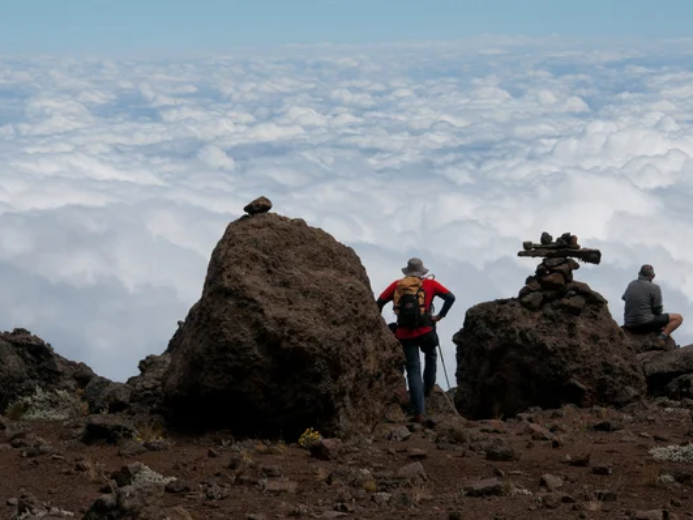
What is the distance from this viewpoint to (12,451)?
13.8m

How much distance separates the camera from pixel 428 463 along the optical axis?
42.4 ft

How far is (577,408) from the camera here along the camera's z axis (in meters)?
19.0

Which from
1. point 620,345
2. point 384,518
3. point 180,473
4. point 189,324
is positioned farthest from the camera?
point 620,345

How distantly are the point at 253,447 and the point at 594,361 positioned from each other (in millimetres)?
7833

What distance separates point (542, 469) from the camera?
1264 centimetres

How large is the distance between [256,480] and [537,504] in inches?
114

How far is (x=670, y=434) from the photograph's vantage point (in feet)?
48.9

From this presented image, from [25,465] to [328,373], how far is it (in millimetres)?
3584

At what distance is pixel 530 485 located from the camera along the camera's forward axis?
12010 millimetres

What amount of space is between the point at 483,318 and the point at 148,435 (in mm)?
8056

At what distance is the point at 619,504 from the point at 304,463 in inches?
138

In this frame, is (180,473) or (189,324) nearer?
(180,473)

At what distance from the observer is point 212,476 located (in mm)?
12449

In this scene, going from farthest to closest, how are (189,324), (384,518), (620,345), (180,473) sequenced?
(620,345) > (189,324) > (180,473) > (384,518)

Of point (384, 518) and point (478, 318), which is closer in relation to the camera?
point (384, 518)

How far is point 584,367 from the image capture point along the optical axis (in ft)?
64.4

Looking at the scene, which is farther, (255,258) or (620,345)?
(620,345)

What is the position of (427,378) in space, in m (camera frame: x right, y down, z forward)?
(1.21, 1.76, 17.92)

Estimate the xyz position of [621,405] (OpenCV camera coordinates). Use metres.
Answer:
(4.42, 2.34, 19.31)

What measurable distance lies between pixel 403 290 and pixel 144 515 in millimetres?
7779

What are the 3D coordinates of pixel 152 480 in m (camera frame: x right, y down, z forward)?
(-1.97, 2.23, 12.15)

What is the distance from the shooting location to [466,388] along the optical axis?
21677 mm
